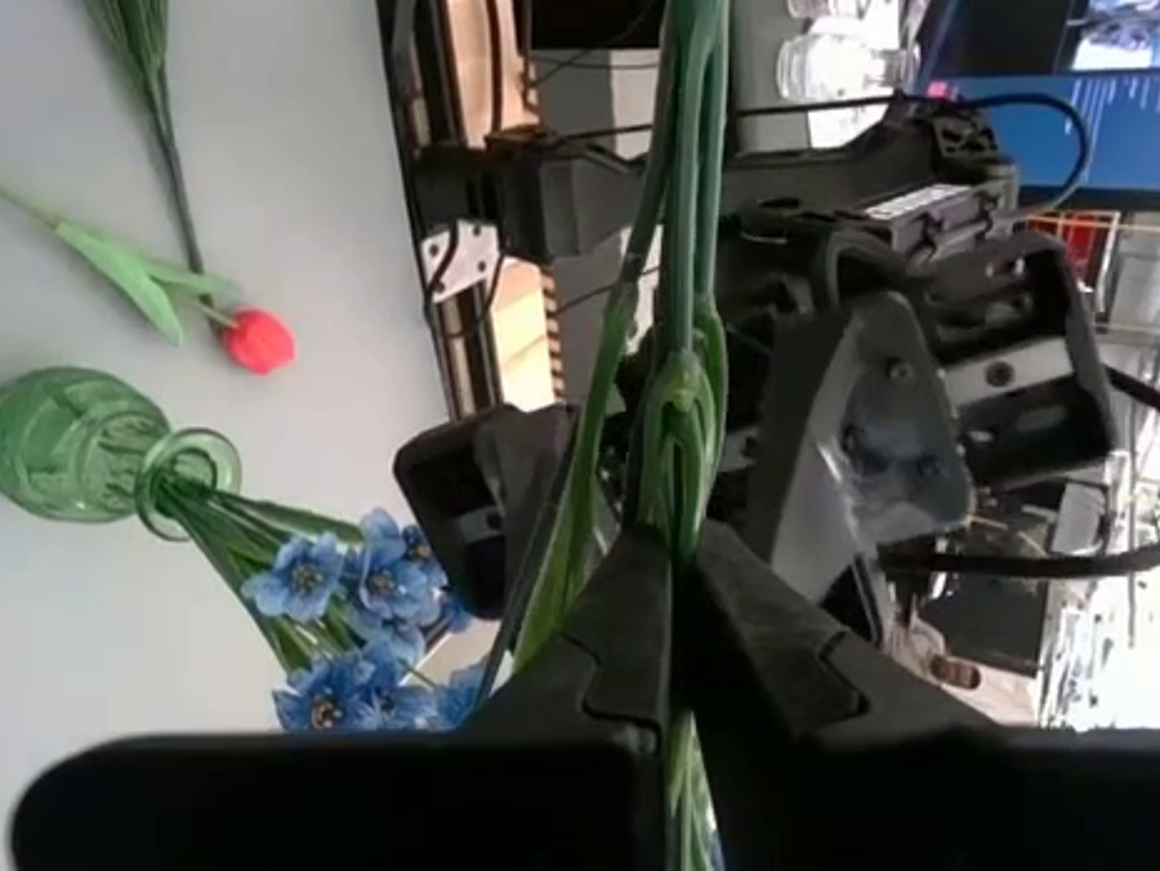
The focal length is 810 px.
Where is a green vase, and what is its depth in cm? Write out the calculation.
Position in the image: (78, 445)
Edges: (95, 523), (119, 381)
Size in the image = sqrt((119 - 95)^2 + (523 - 381)^2) = 144 px
Real size: about 7.0 cm
Depth = focal length * real size / size in the image = 810 * 7.0 / 144 = 39.4 cm
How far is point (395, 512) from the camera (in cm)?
67.2
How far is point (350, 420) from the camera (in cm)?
60.7
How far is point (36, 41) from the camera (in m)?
0.383
